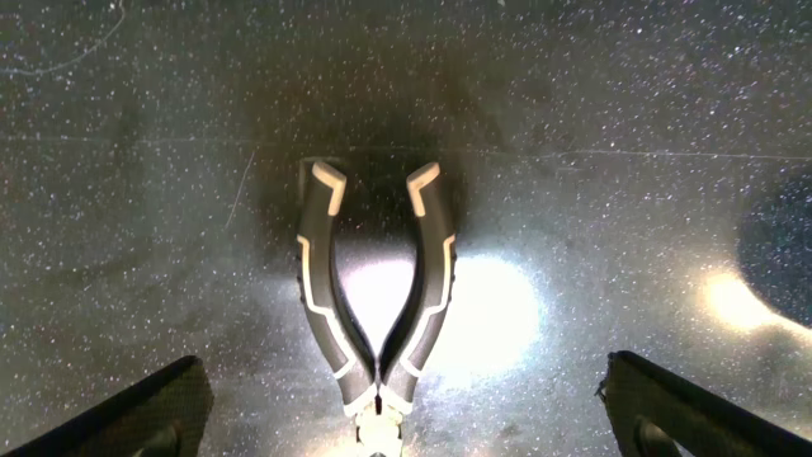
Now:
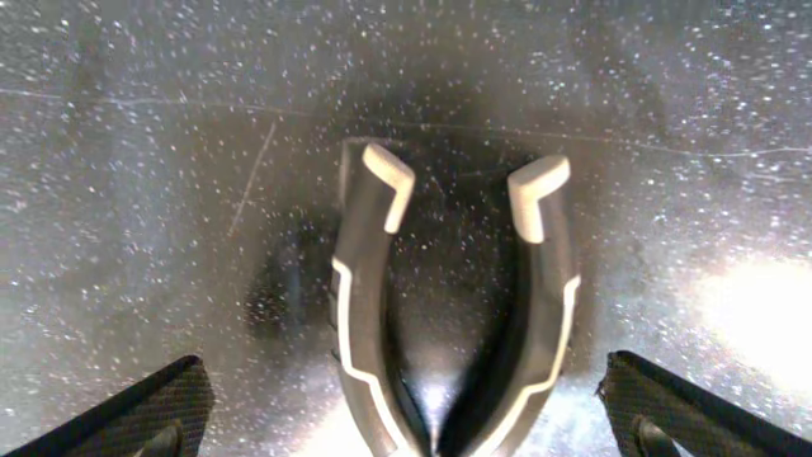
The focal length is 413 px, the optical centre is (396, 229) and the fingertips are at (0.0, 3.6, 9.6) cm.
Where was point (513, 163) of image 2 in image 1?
[410, 168]
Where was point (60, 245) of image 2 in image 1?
[107, 241]
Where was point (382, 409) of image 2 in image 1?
[336, 333]
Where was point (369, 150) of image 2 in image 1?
[315, 165]
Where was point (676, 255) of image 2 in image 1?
[522, 222]
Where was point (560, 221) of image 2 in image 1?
[435, 202]
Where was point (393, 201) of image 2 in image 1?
[332, 195]
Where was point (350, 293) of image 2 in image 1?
[309, 256]
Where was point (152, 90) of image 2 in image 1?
[171, 133]
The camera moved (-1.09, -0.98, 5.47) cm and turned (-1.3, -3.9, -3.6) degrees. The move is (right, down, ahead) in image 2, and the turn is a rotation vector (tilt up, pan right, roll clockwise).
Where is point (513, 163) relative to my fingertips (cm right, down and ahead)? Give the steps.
In image 1: (410, 168)
Lens distortion: small
Without the rotation = (410, 168) rotated by (1.3, 3.9, 3.6) degrees = (442, 160)
Parallax in x = 442 - 513 = -71 px
Pixels from centre = 442 - 396 = 46 px
Depth = (focal length * move right - pixels from centre * move ahead) / parallax = (413 * (-1.09) - 46 * 5.47) / (-71) = (-450.17 - 251.62) / (-71) = -701.79 / (-71) = 9.9 cm
Right of the camera = (x - centre x) * depth / focal length = (513 - 396) * 9.9 / 413 = 2.8 cm
Down from the camera = (y - centre y) * depth / focal length = (163 - 229) * 9.9 / 413 = -1.6 cm
Offset = (right, down, depth) - fingertips = (2.8, -1.6, 9.9) - (0.0, 3.6, 9.6) = (2.8, -5.2, 0.3) cm
Between the fingers? no
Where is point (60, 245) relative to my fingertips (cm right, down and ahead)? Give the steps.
In image 1: (107, 241)
Lens distortion: small
Without the rotation = (107, 241) rotated by (1.3, 3.9, 3.6) degrees = (147, 215)
Parallax in x = 147 - 60 = 87 px
Pixels from centre = 147 - 396 = -249 px
Depth = (focal length * move right - pixels from centre * move ahead) / parallax = (413 * (-1.09) - (-249) * 5.47) / 87 = (-450.17 - (-1362.03)) / 87 = 911.86 / 87 = 10.5 cm
Right of the camera ~ -8.7 cm
Down from the camera ~ 0.4 cm
Offset = (right, down, depth) - fingertips = (-8.7, 0.4, 10.5) - (0.0, 3.6, 9.6) = (-8.7, -3.2, 0.9) cm
Between the fingers? no
